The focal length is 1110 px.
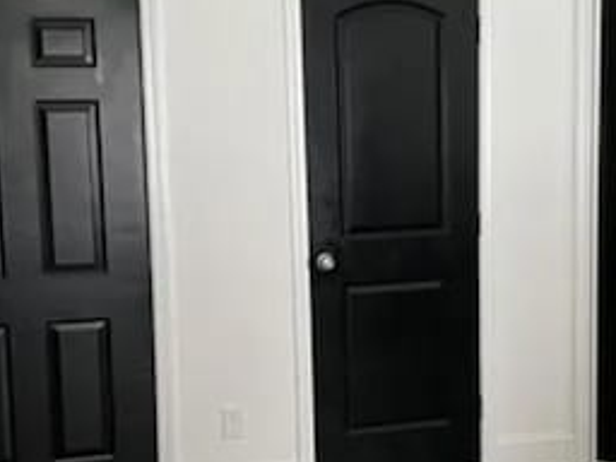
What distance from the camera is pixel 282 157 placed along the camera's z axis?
4.15m

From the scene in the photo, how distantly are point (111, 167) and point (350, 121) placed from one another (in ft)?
2.94

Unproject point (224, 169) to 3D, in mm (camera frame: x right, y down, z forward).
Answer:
(-299, -225, 4103)

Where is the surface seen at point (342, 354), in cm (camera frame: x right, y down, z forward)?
(14, 48, 432)

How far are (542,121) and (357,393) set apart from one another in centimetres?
131

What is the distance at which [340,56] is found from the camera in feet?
13.7

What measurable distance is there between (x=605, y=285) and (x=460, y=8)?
1.27 m

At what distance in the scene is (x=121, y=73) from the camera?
4.00 metres

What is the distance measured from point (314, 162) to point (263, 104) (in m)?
0.29

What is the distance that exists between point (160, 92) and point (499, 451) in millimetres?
1969

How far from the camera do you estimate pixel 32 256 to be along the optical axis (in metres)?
4.01

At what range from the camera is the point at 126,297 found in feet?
13.5

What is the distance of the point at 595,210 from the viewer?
14.5ft

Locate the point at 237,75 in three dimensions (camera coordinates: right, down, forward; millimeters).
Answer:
(-254, -564, 4071)

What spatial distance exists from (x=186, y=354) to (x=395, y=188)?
3.32ft

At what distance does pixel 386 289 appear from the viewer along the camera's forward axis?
4333 mm

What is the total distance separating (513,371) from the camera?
176 inches

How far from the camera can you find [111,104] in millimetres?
4004
